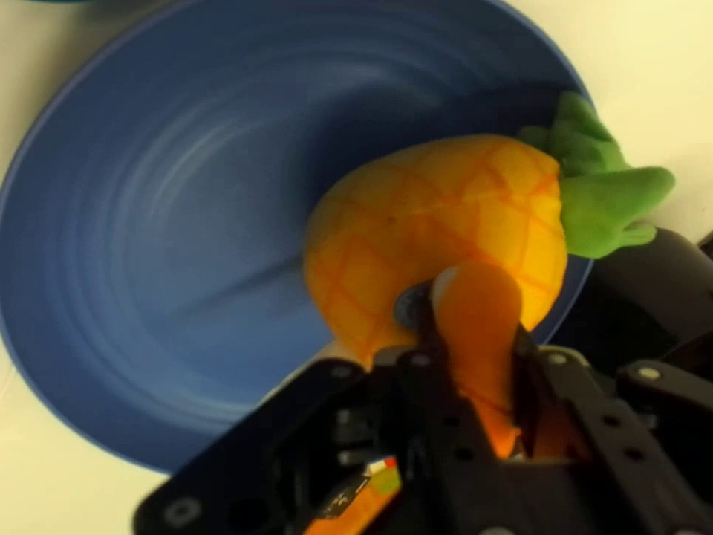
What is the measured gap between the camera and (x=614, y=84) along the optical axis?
0.818ft

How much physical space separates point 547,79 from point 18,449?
0.297 metres

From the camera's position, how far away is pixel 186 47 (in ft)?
0.591

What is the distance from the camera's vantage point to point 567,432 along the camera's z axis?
10.3cm

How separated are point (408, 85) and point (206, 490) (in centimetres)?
17.4

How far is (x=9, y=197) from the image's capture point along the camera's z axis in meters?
0.174

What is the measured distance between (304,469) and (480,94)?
16.8 centimetres

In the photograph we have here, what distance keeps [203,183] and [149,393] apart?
11.2 centimetres

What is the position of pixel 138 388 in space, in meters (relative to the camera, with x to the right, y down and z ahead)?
(-0.104, 0.057, 0.259)

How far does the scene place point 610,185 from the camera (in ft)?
0.597

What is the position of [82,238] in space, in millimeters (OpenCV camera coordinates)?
(-105, -11, 210)

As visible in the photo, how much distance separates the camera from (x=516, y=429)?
0.136 m

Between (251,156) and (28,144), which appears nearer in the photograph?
(28,144)

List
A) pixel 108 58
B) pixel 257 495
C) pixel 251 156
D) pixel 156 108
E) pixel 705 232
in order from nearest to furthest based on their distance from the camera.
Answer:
pixel 257 495, pixel 108 58, pixel 156 108, pixel 251 156, pixel 705 232

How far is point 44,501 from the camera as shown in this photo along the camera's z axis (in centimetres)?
29.9

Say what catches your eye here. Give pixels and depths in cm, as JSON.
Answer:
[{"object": "plush pineapple", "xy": [428, 230], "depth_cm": 17.9}, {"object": "blue plate", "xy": [125, 208], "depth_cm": 21.2}]

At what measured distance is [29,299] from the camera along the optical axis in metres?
0.204

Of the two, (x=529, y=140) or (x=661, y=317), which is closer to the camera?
(x=529, y=140)
